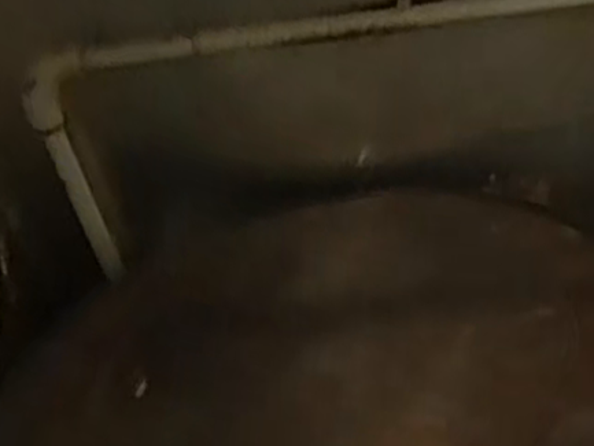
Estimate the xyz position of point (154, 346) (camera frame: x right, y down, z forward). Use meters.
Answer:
(-0.108, 0.099, 0.754)

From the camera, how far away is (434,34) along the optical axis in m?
0.853

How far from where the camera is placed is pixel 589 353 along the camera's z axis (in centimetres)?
62.5

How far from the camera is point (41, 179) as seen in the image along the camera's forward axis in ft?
3.408

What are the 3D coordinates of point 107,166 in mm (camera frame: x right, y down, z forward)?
(-170, -49, 936)

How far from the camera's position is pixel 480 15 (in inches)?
32.92

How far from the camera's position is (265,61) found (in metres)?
0.891

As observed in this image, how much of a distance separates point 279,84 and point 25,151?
0.290 meters

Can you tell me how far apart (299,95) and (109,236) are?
0.780 feet

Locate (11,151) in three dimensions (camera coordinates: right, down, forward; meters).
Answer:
(-0.280, -0.068, 1.039)

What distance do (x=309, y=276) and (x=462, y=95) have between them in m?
0.251

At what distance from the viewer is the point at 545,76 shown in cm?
92.8

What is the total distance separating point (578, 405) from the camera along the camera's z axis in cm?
58.6

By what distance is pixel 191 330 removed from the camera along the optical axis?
0.752 metres

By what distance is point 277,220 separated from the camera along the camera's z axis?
35.19 inches
